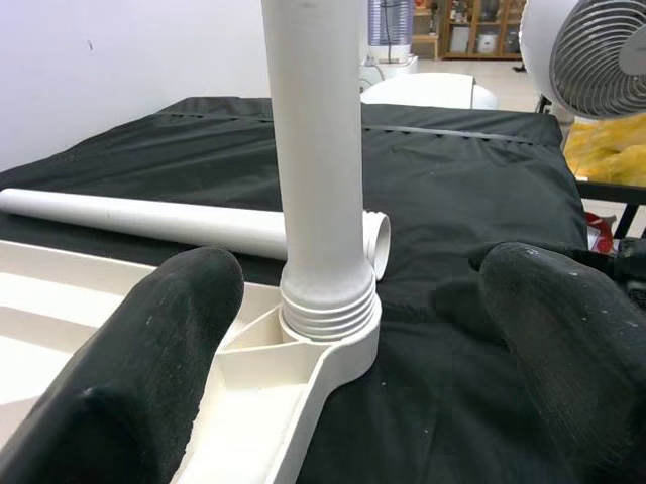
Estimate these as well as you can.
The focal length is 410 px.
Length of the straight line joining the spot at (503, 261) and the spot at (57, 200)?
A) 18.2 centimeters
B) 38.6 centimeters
B
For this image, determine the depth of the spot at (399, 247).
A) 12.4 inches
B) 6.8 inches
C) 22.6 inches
A
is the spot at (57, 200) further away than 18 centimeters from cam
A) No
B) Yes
B
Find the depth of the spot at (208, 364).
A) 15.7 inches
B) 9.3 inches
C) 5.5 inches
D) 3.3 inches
D
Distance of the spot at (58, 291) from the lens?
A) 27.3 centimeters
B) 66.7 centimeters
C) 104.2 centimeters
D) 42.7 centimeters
A
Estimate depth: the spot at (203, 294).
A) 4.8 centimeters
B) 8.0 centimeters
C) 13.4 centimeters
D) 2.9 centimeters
B
